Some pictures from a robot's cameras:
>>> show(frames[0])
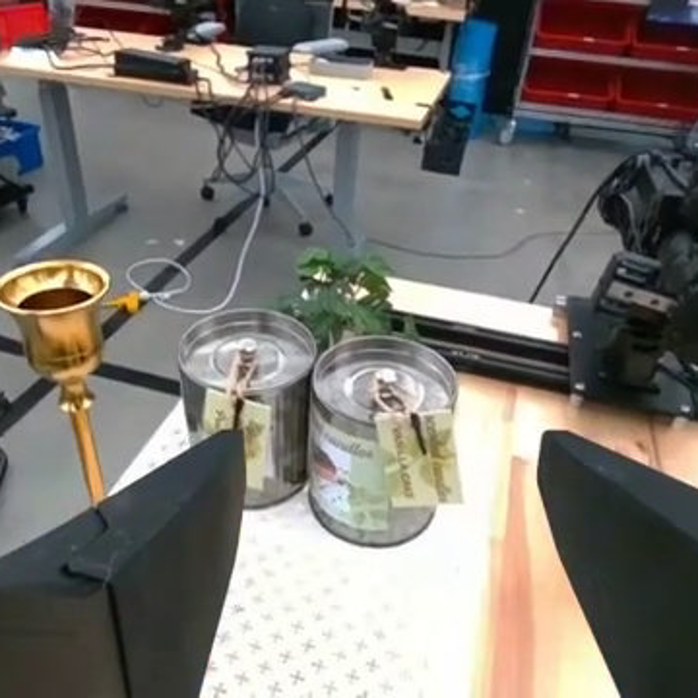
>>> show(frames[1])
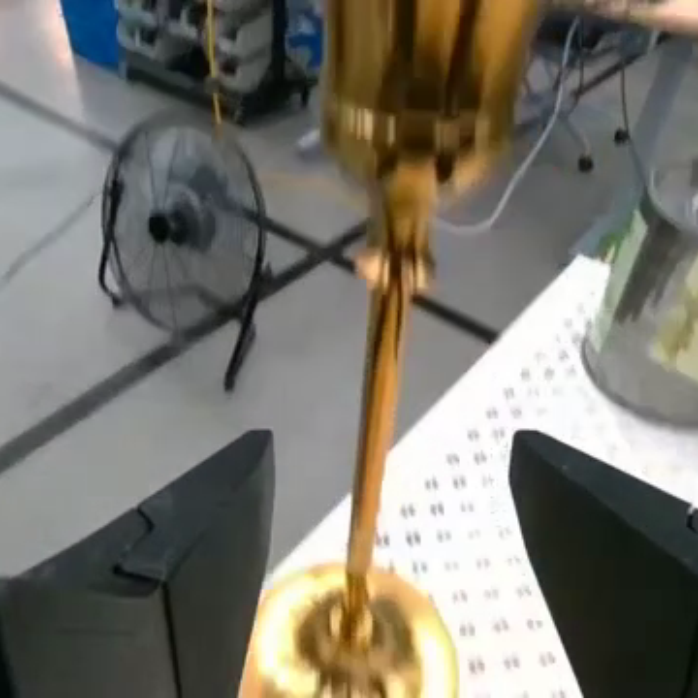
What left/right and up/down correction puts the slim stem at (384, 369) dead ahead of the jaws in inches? left 0.1; up 0.6
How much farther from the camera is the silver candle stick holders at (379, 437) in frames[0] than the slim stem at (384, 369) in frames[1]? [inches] 7.4
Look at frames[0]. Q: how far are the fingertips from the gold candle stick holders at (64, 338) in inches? 4.7
